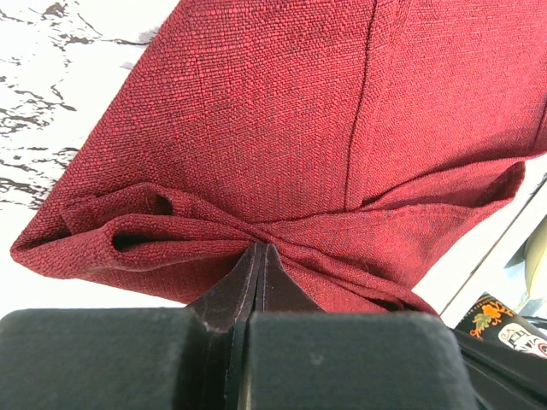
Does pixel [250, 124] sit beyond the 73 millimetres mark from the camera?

yes

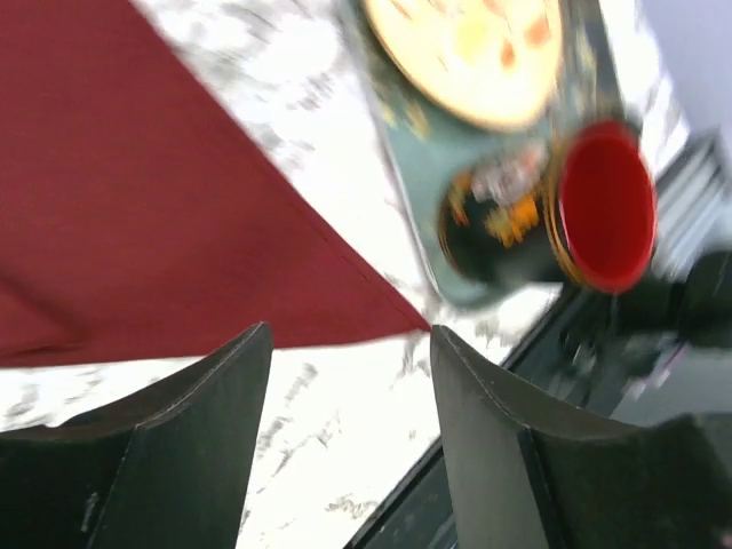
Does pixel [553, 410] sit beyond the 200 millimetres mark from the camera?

no

